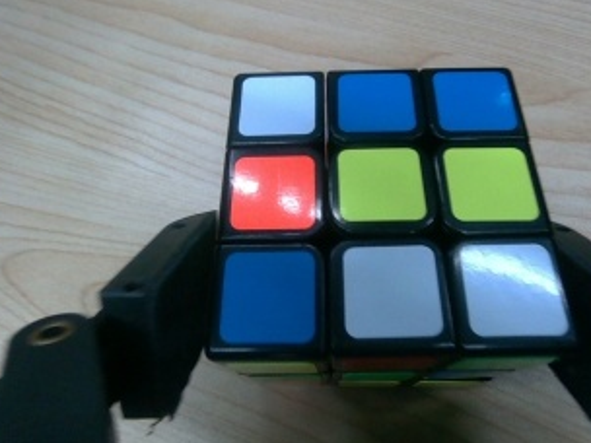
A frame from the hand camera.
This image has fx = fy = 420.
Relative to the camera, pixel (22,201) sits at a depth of 146 millimeters.
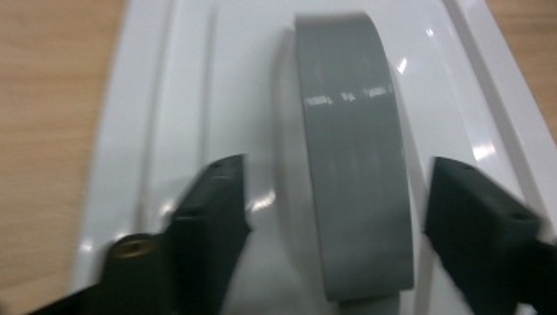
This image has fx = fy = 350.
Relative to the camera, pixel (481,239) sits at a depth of 71 millimeters.
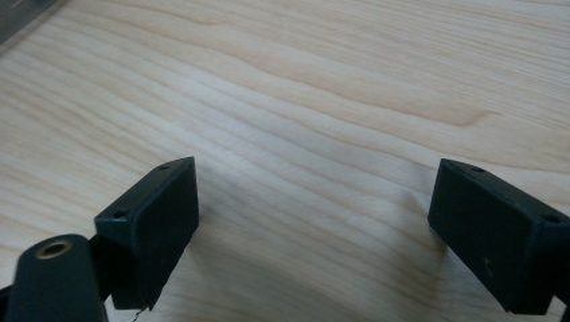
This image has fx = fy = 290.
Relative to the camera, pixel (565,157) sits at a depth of 111 millimeters.
